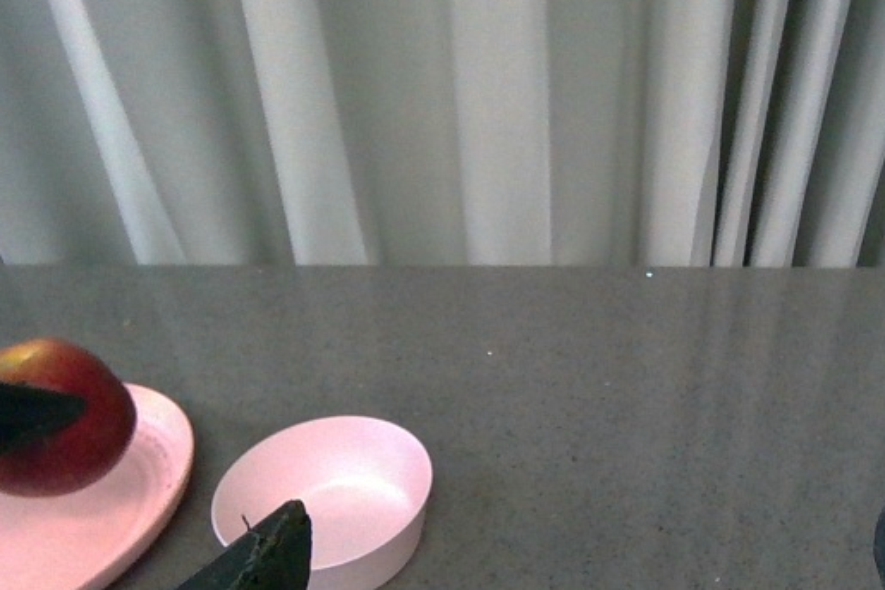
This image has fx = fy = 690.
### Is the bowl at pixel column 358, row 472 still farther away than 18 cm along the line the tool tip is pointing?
yes

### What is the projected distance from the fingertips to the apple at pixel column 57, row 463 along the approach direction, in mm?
159 mm

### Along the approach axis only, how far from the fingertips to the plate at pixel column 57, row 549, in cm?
21.2 cm

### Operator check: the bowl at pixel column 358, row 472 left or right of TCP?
left

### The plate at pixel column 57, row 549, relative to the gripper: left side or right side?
left

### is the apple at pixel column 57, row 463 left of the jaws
yes

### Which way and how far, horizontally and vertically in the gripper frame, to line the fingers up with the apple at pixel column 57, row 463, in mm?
218 mm to the left, 115 mm down

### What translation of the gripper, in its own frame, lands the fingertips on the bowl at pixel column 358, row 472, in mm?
123 mm to the left, 207 mm down, 269 mm forward

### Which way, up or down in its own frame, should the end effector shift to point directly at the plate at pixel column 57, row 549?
down

